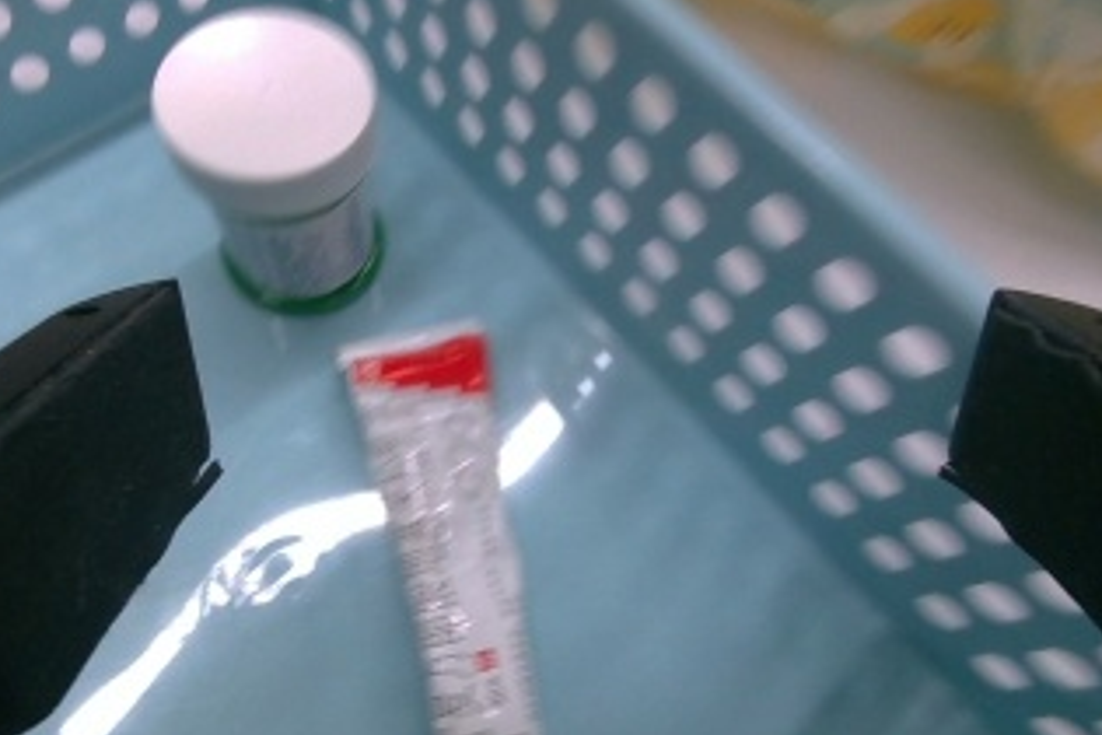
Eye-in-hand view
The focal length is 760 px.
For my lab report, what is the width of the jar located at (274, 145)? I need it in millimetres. Best guess: 35 millimetres.
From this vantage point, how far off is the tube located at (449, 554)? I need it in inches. Estimated at 6.0 inches.
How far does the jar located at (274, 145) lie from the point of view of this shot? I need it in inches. Roughly 5.4 inches from the viewpoint.
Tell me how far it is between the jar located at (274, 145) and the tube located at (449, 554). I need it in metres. Somewhere around 0.085 metres.
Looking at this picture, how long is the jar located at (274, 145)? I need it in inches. Maybe 2.4 inches.
